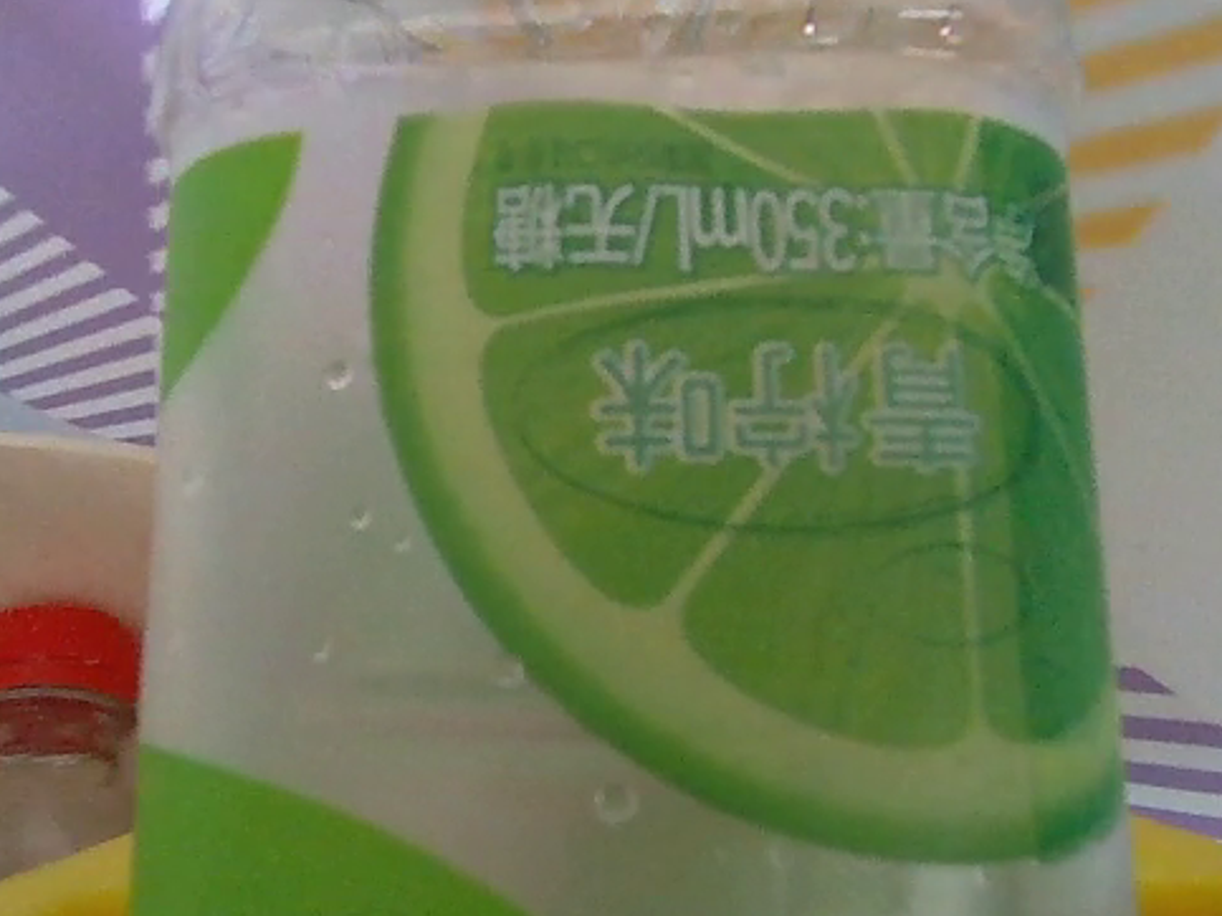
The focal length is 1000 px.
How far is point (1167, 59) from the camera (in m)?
0.105
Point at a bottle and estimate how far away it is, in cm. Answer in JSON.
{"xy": [631, 664], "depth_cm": 4.9}
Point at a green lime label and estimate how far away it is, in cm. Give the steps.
Position in the image: (732, 375)
Endpoints: (708, 114), (771, 827)
Apparent size = √((771 − 708)² + (827 − 114)²) = 716 px
Actual size ≈ 3.7 cm
Distance = focal length × actual size / apparent size = 1000 × 3.7 / 716 = 5.2 cm
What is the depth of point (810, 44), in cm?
5.7
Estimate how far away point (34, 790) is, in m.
0.168
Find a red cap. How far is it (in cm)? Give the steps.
Position in the image: (69, 646)
Endpoints: (43, 606), (43, 687)
Apparent size = 687 − 606 = 81 px
Actual size ≈ 1.4 cm
Distance = focal length × actual size / apparent size = 1000 × 1.4 / 81 = 17.3 cm
